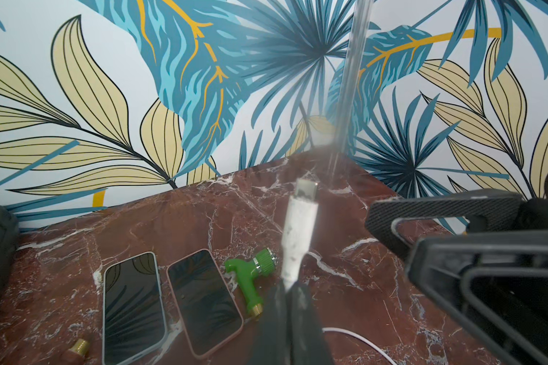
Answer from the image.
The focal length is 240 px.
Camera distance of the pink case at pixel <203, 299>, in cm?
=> 37.3 centimetres
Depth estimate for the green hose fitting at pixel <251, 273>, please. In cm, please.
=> 39.9 centimetres
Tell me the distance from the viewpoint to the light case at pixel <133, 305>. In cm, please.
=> 35.7 centimetres
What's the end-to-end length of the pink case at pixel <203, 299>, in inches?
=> 5.7 inches
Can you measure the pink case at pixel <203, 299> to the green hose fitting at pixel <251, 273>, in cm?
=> 8.0 centimetres
